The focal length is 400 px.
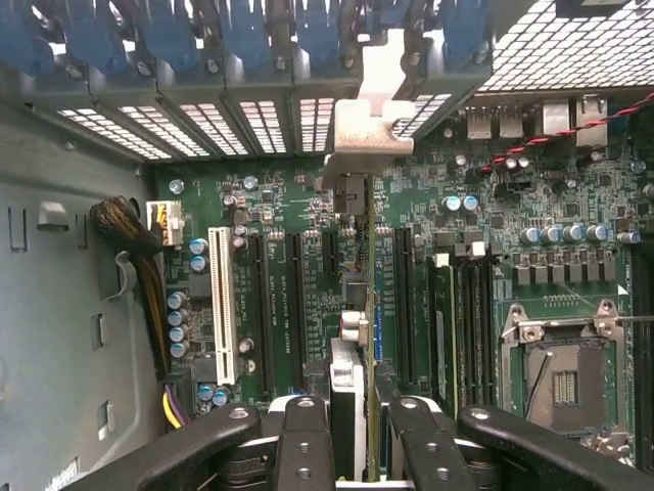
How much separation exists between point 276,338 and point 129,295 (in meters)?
0.082

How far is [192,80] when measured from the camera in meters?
0.119

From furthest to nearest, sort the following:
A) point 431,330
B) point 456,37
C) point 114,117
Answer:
point 431,330 > point 114,117 > point 456,37

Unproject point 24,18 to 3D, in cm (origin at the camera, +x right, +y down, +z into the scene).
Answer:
(-7.8, -6.0, 10.3)

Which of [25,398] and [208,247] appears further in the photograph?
[208,247]

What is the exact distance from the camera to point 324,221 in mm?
231

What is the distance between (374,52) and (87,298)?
0.144m

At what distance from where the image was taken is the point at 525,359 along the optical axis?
235 mm

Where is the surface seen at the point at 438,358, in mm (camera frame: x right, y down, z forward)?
(64, 61, 226)

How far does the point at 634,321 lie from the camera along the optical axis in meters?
0.238

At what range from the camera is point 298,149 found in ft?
0.698

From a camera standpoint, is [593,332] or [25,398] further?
[593,332]

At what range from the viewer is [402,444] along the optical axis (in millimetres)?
91

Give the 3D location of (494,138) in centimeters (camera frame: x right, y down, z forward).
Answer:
(9.5, -6.3, 22.6)

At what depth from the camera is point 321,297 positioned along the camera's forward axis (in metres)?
0.232

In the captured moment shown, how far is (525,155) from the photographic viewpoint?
231mm

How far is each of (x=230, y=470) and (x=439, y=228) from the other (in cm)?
17.7

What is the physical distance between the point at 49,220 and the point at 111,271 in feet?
0.158

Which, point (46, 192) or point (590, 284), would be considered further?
point (590, 284)

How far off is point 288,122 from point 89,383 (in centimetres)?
13.3

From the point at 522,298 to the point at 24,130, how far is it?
249 mm

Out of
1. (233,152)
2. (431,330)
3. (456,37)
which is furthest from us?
(431,330)

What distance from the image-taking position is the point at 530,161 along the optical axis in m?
0.233
